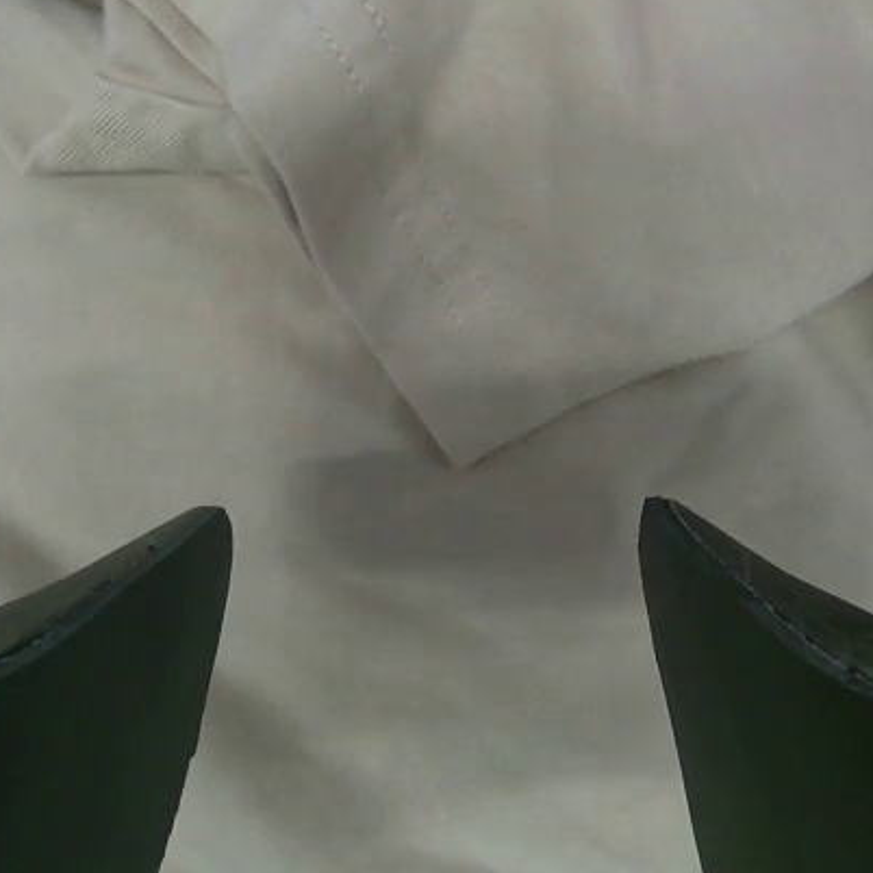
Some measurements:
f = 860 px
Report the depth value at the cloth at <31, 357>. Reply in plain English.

I'd estimate 17.6 cm.

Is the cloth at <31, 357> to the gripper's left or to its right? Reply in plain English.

Left, no doubt.

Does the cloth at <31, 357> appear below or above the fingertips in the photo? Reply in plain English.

The cloth at <31, 357> appears above the fingertips in the photo.

